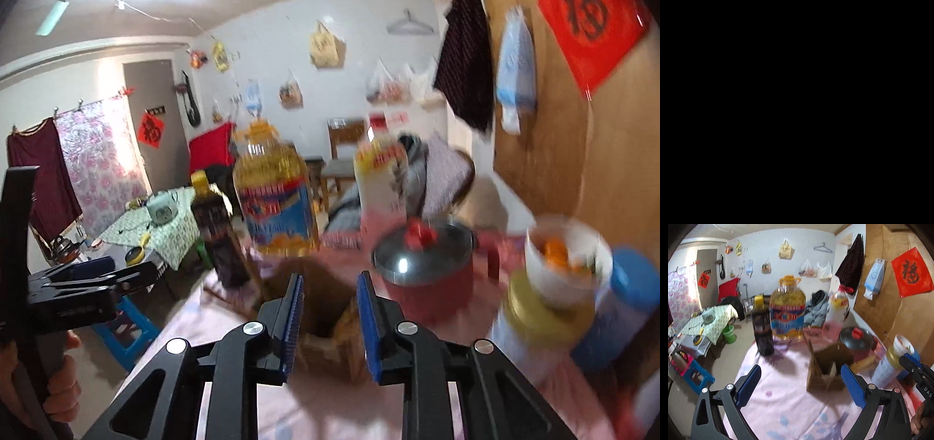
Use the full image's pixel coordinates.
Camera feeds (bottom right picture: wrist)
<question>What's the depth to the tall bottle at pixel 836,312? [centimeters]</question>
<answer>44.4 centimeters</answer>
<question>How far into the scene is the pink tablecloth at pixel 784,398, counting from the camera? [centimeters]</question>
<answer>30.8 centimeters</answer>
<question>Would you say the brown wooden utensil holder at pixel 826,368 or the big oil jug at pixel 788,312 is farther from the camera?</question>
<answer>the big oil jug</answer>
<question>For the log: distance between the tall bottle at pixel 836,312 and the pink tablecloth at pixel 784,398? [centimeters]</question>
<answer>41.9 centimeters</answer>
